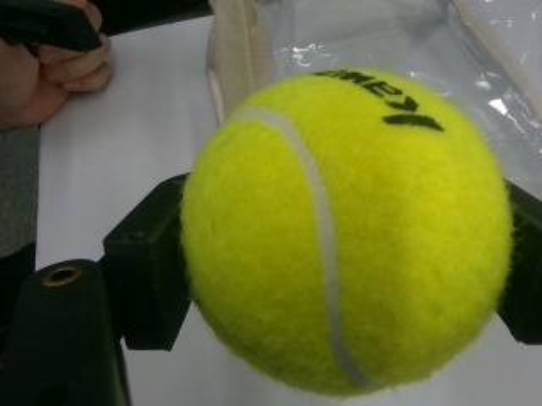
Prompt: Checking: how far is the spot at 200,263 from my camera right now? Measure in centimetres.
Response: 6.7 centimetres.

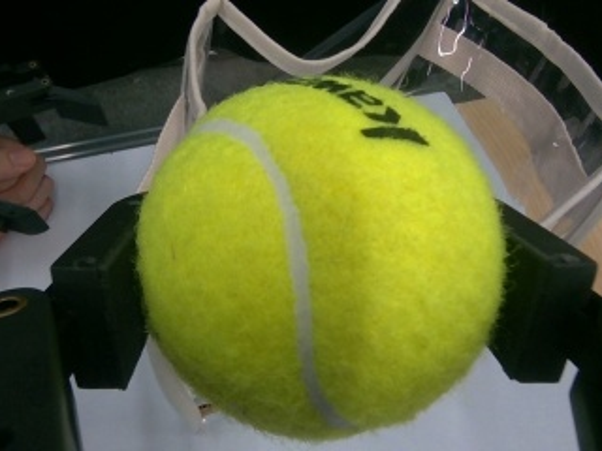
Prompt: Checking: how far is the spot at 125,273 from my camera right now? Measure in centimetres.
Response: 7.6 centimetres.

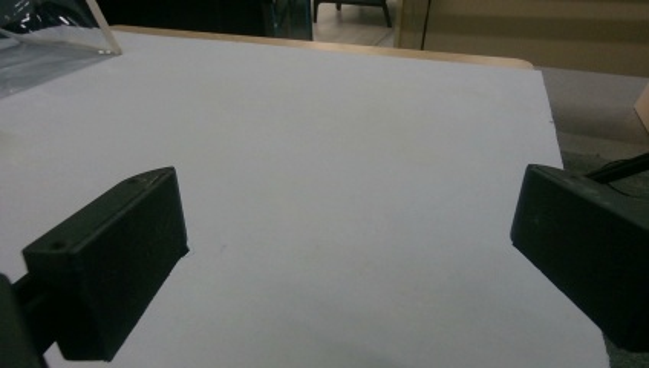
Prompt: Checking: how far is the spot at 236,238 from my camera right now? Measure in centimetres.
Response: 18.9 centimetres.

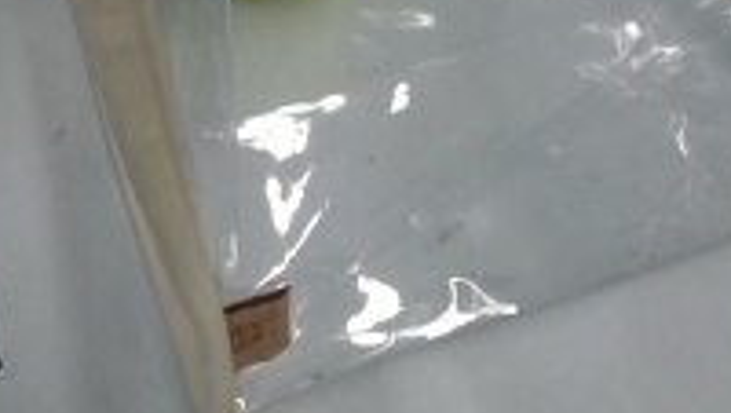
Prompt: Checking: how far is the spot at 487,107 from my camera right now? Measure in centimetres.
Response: 28.5 centimetres.

